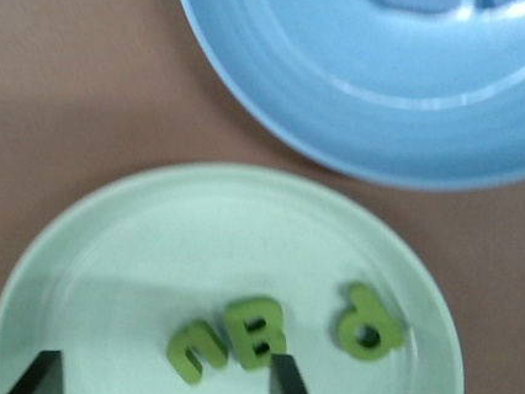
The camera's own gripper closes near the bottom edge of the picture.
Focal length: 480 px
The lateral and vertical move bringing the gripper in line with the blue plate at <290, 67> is 4.6 cm right and 11.3 cm up.
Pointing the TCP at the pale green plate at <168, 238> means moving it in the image up.
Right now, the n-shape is 5.5 cm from the gripper tips.
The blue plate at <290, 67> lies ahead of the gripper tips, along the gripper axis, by 2.6 cm.
